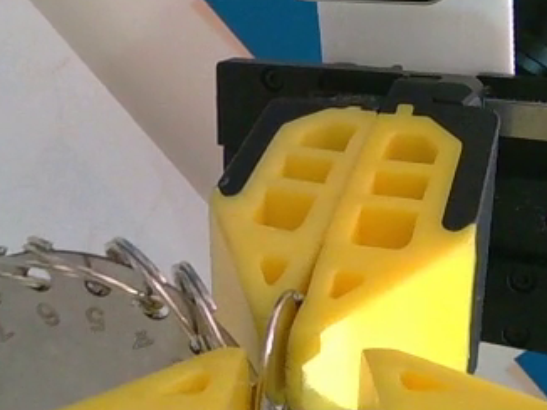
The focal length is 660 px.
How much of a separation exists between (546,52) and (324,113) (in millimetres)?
106

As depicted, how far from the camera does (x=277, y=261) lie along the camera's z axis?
0.376ft

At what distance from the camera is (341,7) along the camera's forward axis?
0.173m

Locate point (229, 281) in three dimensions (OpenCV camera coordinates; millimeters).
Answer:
(-8, 13, 117)

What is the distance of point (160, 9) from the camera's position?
0.725m

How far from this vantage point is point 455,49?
0.555 ft

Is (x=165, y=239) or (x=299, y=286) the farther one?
(x=165, y=239)

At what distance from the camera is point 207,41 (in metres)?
0.724

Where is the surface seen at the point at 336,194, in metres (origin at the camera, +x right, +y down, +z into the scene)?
(0.012, -0.002, 0.125)

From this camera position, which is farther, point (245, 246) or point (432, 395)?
point (245, 246)

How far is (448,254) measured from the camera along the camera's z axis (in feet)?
0.359

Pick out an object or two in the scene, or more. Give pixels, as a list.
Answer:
- pinched ring (279,378)

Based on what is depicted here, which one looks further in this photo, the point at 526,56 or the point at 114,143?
the point at 114,143

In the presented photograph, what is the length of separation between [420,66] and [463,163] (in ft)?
0.188

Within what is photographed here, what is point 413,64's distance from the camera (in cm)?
17.5

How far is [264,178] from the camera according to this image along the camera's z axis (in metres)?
0.131

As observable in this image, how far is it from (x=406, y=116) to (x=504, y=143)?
0.039 metres

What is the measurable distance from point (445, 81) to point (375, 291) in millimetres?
66
